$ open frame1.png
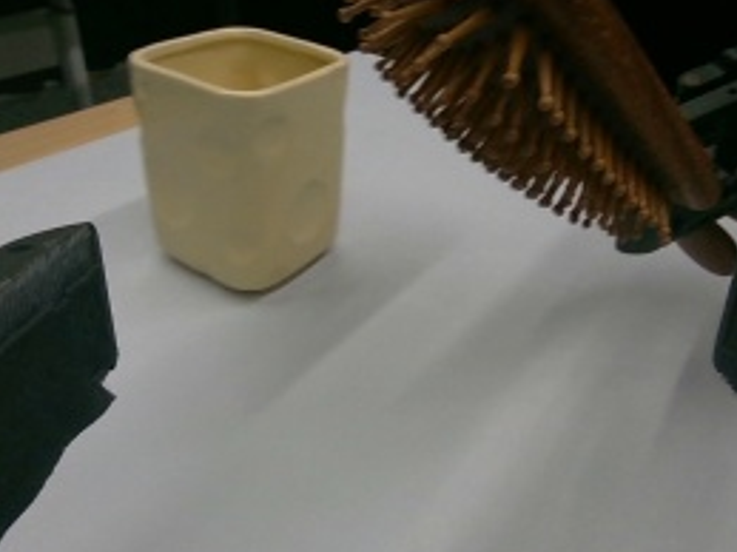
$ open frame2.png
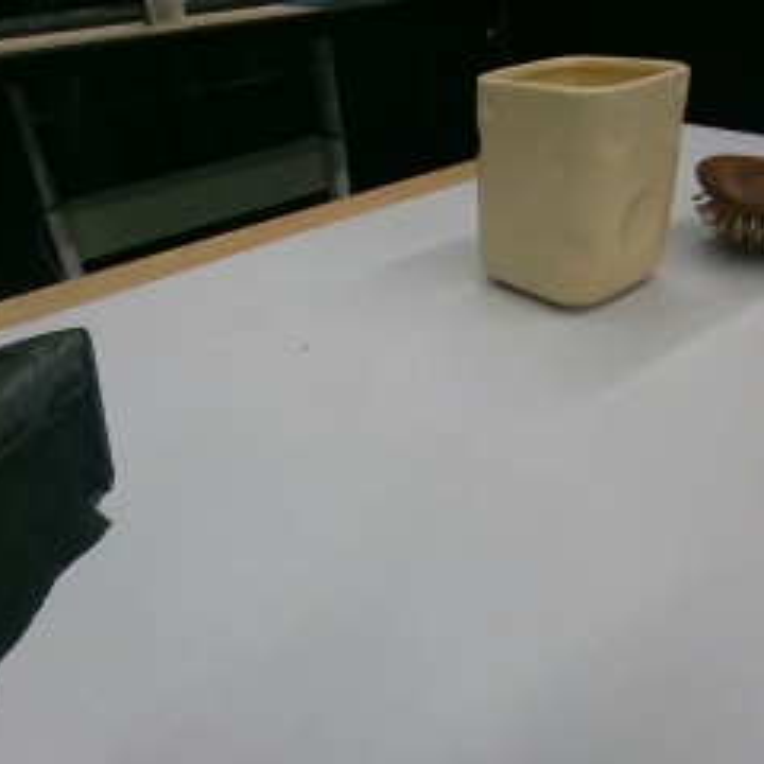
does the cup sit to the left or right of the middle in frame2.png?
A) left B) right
B
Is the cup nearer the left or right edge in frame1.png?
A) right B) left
B
